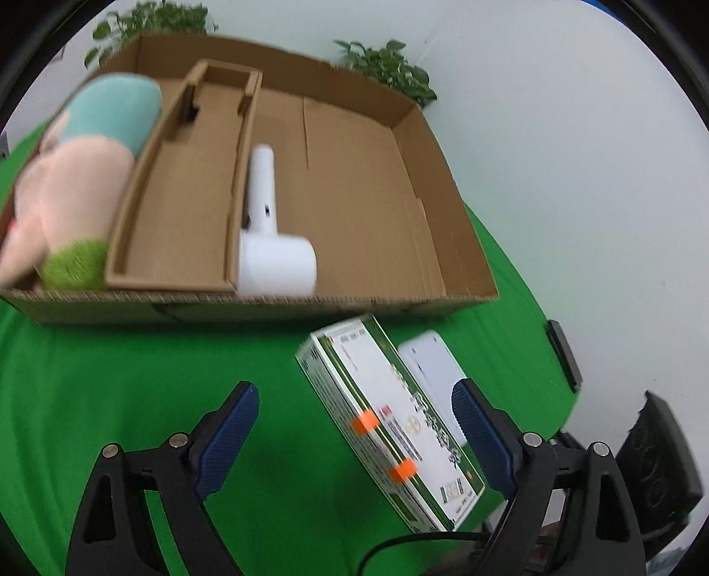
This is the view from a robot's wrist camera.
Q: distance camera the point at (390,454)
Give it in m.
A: 0.174 metres
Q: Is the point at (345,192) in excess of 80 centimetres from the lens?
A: nope
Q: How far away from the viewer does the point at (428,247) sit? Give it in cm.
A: 37.4 centimetres
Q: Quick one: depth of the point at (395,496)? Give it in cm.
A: 17.9 centimetres
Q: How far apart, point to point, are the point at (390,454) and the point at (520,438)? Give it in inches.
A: 5.0 inches
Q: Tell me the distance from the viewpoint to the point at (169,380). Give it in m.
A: 0.158 metres
